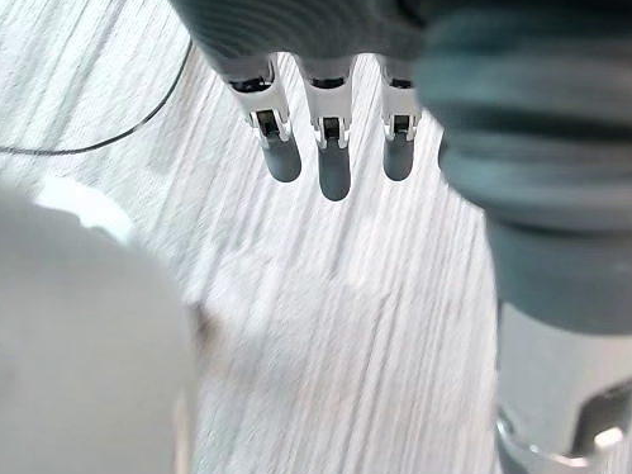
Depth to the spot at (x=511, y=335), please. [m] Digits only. 0.061
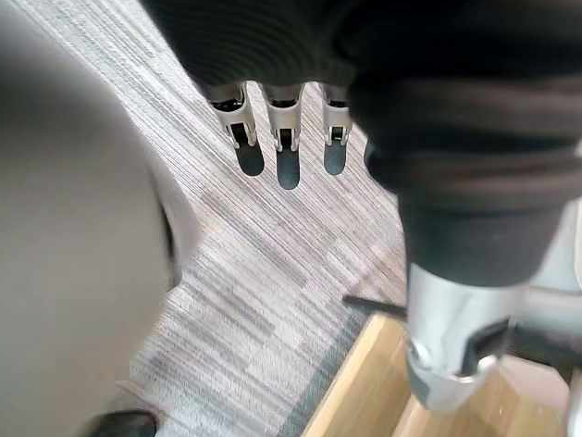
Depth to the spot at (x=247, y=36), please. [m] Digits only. 0.066
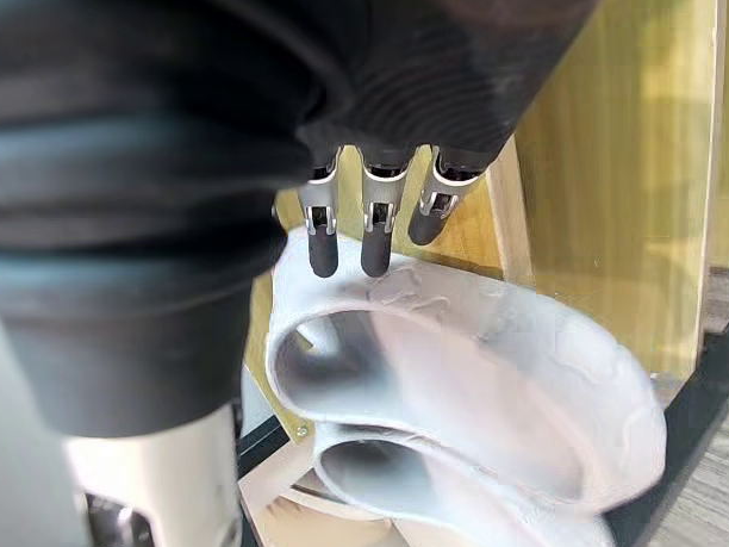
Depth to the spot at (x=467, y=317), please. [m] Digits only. 0.152
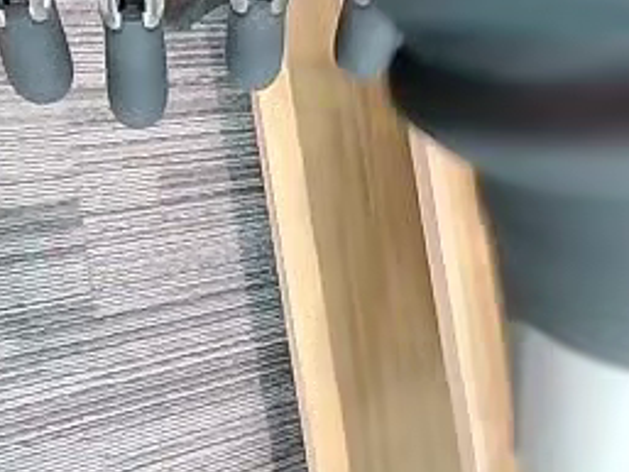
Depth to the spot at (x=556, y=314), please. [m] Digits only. 0.074
